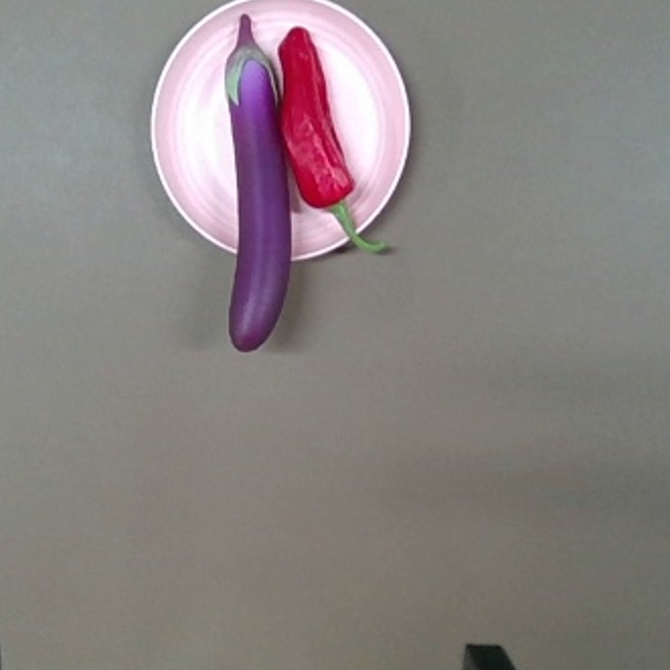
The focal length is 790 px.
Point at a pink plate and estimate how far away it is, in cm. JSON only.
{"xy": [367, 90], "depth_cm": 60.5}
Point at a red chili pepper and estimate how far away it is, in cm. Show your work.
Position in the image: (312, 150)
Edge pixels: (281, 45), (348, 236)
Size in pixels = √((348 - 281)² + (236 - 45)²) = 202 px
True size ≈ 15.0 cm
Distance = focal length · true size / size in pixels = 790 · 15.0 / 202 = 58.7 cm
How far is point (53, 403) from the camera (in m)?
0.681
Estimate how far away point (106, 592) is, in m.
0.714
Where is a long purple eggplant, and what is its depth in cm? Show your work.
Position in the image: (264, 254)
Edge pixels: (256, 43), (261, 342)
Size in pixels = √((261 - 256)² + (342 - 43)²) = 299 px
True size ≈ 22.5 cm
Distance = focal length · true size / size in pixels = 790 · 22.5 / 299 = 59.4 cm
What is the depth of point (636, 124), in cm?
60.6
